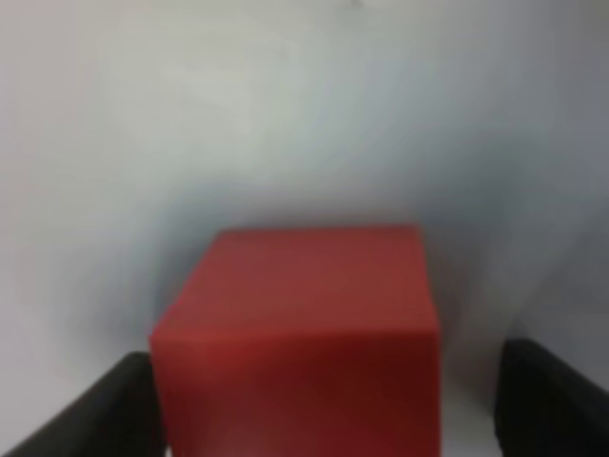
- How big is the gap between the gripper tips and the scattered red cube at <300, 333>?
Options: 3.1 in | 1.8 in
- 1.8 in
